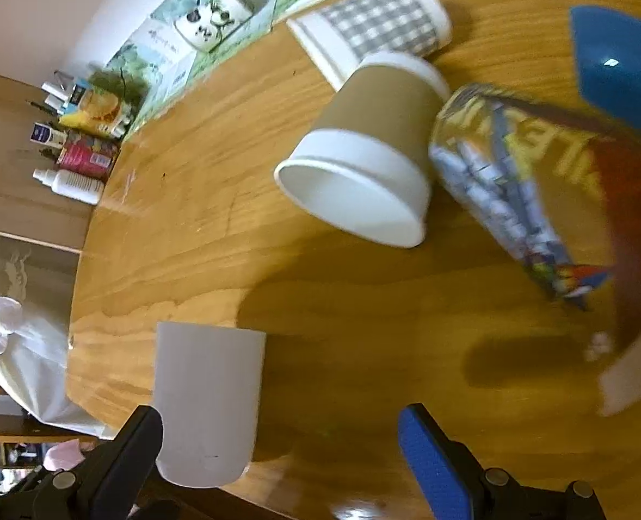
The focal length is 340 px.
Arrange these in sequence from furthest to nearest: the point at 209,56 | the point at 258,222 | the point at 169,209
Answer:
the point at 209,56, the point at 169,209, the point at 258,222

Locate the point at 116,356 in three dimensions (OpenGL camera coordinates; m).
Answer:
(-0.225, -0.100, -0.311)

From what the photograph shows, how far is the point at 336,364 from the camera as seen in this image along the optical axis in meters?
0.170

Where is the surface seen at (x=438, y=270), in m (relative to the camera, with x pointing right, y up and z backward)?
(0.057, -0.004, -0.155)

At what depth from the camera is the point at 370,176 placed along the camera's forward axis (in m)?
0.117

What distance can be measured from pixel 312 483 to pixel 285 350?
7.9 cm

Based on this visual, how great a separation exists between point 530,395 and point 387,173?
0.108m

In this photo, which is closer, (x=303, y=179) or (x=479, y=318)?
(x=479, y=318)

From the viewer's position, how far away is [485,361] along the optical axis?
0.429 feet

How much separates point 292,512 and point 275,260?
158 millimetres

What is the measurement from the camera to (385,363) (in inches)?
6.13

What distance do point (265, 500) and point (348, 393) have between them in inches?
3.61

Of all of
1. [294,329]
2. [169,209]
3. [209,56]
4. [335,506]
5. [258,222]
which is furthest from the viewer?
[209,56]

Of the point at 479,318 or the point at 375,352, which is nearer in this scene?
the point at 479,318

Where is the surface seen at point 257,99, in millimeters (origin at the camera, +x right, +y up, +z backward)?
(-52, 148, -277)

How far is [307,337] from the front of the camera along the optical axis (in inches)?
7.27

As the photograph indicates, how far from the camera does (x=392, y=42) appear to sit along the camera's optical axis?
0.516ft

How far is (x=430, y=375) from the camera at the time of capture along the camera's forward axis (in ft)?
0.467

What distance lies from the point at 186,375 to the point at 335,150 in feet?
0.390

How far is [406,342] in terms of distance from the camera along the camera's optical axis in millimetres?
153

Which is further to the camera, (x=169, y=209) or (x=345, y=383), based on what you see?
(x=169, y=209)

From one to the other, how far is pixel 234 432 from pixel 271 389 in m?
0.042

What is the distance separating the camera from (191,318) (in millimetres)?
246
